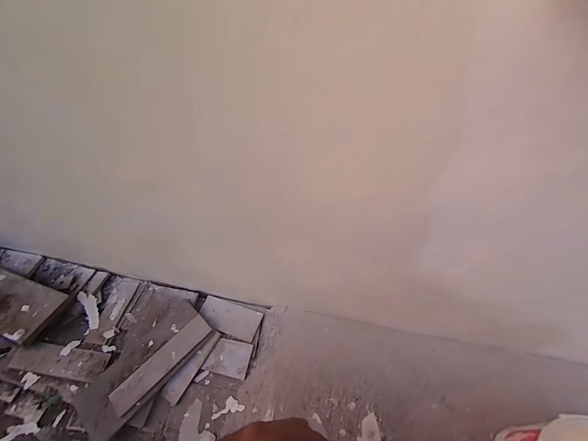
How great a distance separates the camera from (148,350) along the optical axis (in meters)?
0.78

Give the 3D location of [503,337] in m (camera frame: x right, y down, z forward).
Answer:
(0.522, 0.291, 0.680)

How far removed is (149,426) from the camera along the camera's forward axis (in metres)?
0.70

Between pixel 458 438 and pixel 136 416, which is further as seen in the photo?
pixel 136 416

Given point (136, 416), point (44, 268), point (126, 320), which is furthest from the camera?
point (44, 268)

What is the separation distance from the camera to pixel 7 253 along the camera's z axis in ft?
3.49

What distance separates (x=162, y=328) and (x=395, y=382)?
665mm

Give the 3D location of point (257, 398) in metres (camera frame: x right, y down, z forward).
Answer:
(-0.092, 0.453, 0.693)

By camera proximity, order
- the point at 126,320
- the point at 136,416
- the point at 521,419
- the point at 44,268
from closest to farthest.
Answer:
the point at 521,419 < the point at 136,416 < the point at 126,320 < the point at 44,268

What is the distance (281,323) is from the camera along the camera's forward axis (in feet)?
2.61

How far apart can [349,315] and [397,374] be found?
17.9 cm

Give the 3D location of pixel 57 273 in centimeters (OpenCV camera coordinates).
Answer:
(-87.8, 19.7, 100.9)

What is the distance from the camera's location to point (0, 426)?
0.73m

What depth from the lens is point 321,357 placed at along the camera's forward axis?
2.379ft

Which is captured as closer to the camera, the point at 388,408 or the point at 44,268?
the point at 388,408

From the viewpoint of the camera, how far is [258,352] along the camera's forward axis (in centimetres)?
76.6

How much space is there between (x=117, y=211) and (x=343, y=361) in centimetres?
73.0

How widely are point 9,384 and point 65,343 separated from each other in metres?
0.17

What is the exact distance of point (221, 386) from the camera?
2.413ft

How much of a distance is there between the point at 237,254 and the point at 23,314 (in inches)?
29.98

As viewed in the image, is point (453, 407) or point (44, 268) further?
point (44, 268)

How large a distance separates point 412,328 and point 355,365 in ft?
0.60

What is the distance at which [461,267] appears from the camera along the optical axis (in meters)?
0.53
